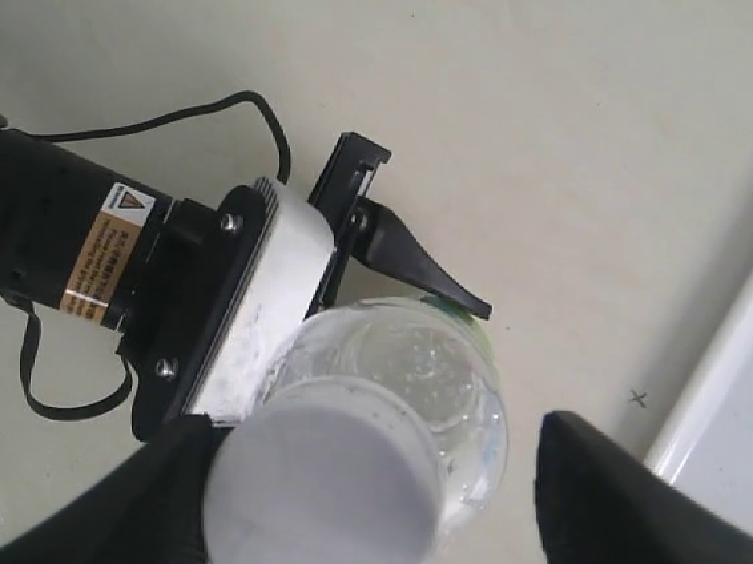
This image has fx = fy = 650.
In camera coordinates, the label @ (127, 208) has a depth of 24.1 centimetres.
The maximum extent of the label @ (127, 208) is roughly 5.1 centimetres.
